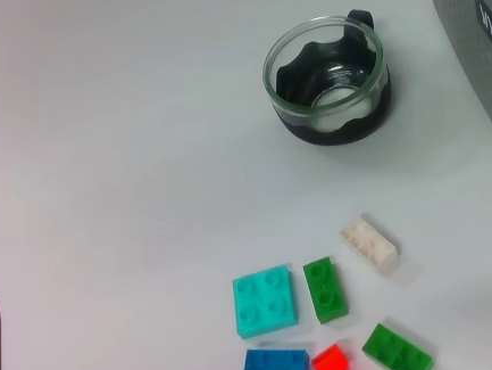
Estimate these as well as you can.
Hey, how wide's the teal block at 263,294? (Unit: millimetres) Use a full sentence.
Edge to edge, the teal block at 263,294 spans 32mm.
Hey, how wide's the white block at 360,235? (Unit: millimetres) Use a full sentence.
Edge to edge, the white block at 360,235 spans 16mm.
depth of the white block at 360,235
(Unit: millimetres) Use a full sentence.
The depth of the white block at 360,235 is 386mm.
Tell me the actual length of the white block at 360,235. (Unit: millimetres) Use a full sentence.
The span of the white block at 360,235 along its longest direction is 35mm.
